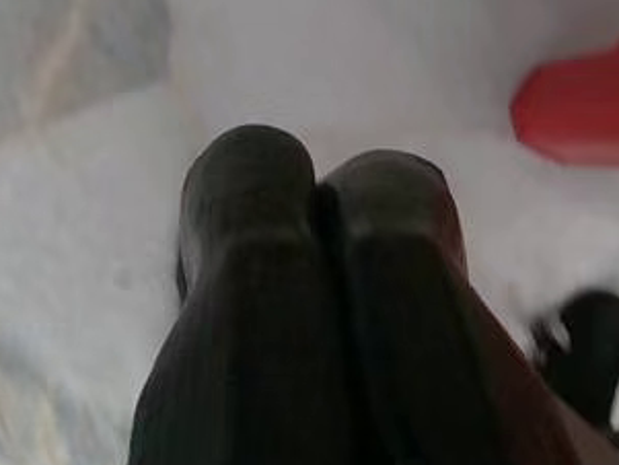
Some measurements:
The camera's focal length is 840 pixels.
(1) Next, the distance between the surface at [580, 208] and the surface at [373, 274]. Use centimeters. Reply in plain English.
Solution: As the crow flies, the surface at [580, 208] to the surface at [373, 274] is 63.1 cm.
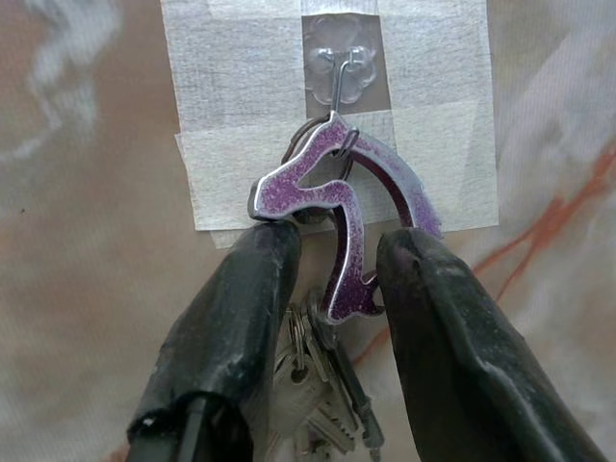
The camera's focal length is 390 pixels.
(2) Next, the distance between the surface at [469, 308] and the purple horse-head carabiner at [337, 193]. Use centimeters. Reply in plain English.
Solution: As the crow flies, the surface at [469, 308] to the purple horse-head carabiner at [337, 193] is 5.2 cm.
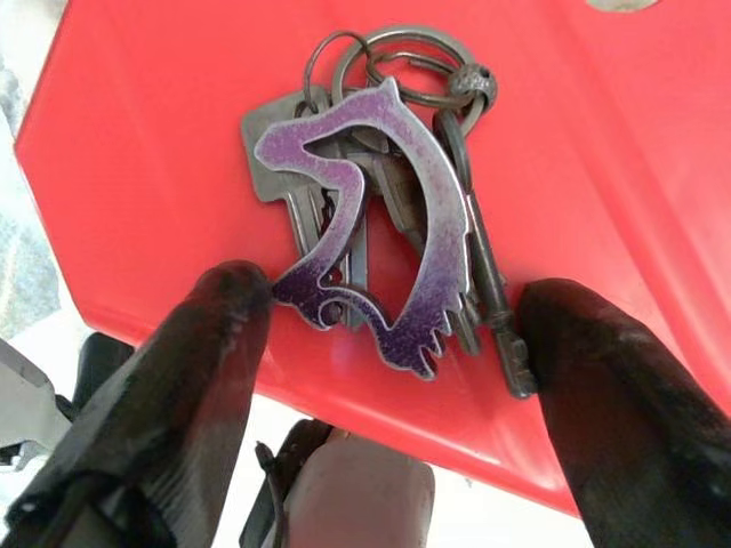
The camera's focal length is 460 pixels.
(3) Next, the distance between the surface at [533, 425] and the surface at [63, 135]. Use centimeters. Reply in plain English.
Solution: As the crow flies, the surface at [533, 425] to the surface at [63, 135] is 13.5 cm.
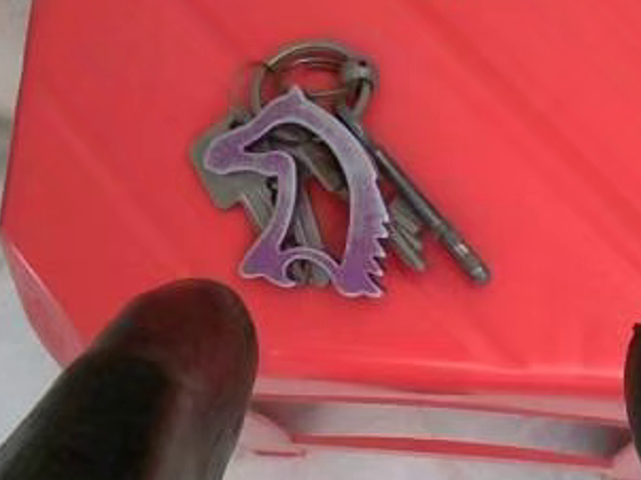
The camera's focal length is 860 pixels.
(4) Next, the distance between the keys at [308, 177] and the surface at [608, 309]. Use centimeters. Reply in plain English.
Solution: As the crow flies, the keys at [308, 177] to the surface at [608, 309] is 8.9 cm.
